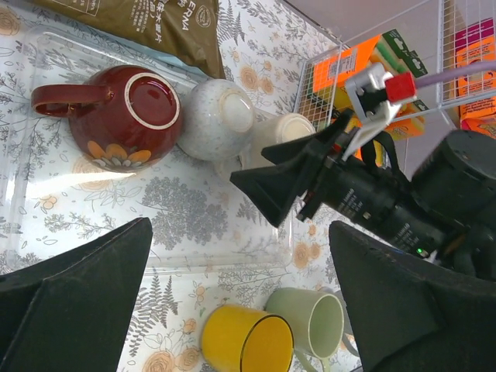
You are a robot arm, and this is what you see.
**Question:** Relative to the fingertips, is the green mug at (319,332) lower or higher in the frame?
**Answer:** lower

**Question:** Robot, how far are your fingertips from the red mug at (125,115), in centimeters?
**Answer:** 18.1

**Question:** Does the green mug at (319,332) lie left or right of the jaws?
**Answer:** right

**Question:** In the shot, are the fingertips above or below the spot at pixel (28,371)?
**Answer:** above

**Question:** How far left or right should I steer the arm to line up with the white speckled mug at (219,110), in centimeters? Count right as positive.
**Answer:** -2.4

